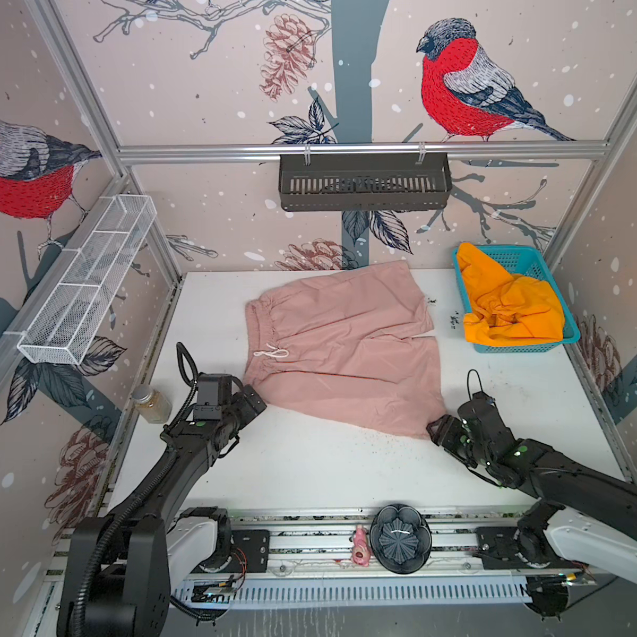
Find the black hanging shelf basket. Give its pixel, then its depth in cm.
(420, 180), 95.6 cm
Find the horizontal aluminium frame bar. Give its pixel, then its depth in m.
(278, 153), 0.934 m
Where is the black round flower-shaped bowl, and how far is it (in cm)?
(400, 538), 75.0 cm
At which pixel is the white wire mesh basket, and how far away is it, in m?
(88, 274), 0.802 m
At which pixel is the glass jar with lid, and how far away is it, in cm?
(148, 401), 85.1 cm
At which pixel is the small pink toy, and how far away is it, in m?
(362, 550), 0.713 m
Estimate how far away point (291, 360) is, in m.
1.003
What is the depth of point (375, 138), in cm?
96.1
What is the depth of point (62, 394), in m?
0.786
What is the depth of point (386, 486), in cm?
82.9
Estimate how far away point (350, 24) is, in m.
0.779
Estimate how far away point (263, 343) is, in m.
1.047
